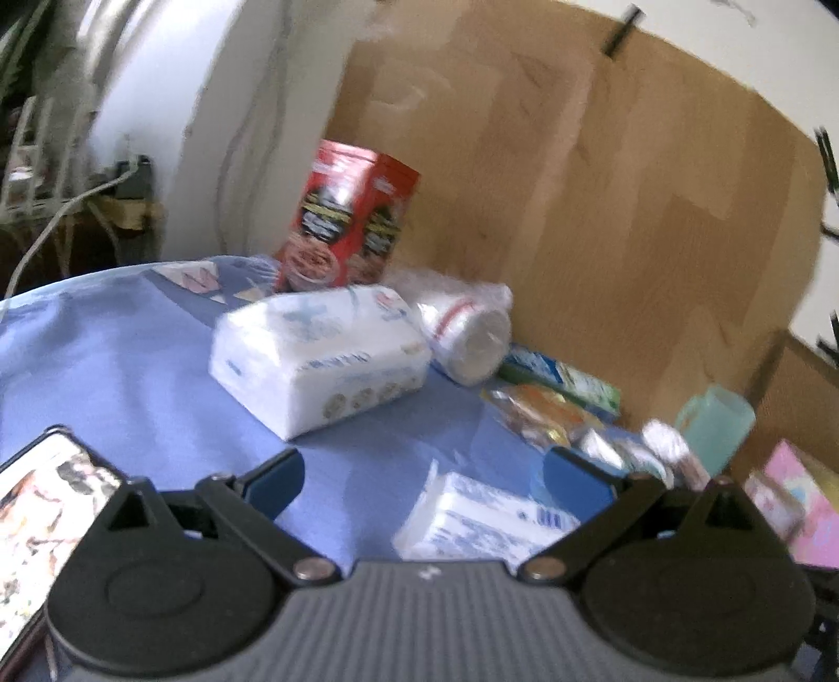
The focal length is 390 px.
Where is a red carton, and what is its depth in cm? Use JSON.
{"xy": [348, 221], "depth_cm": 34.3}
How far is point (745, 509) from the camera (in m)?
0.068
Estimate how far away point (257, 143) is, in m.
0.531
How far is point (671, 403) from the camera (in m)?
0.471
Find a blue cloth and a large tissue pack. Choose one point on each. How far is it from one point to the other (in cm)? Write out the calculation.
Blue cloth: at (131, 357), depth ≈ 20.9 cm
Large tissue pack: at (320, 361), depth ≈ 21.7 cm
Difference across the image ≈ 14.1 cm
Depth difference = 21.7 − 20.9 = 0.8 cm
Distance = √(difference across the image² + depth difference²) = √(14.1² + 0.8²) = 14.1 cm
